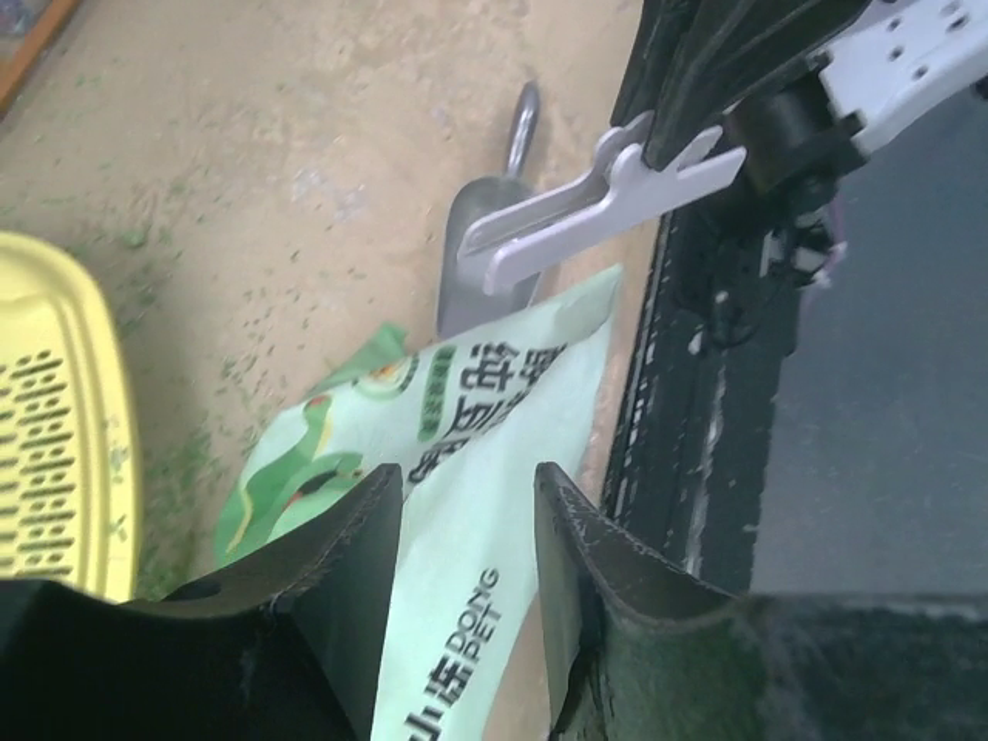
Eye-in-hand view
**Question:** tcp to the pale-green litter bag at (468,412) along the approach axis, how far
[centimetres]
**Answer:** 10.5 cm.

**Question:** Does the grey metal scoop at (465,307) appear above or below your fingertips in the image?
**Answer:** Above.

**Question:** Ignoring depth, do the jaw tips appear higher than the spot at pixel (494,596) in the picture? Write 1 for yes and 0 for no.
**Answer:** 1.

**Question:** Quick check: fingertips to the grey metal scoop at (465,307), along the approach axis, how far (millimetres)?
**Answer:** 250 mm.

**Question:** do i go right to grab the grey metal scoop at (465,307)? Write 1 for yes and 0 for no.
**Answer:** 0

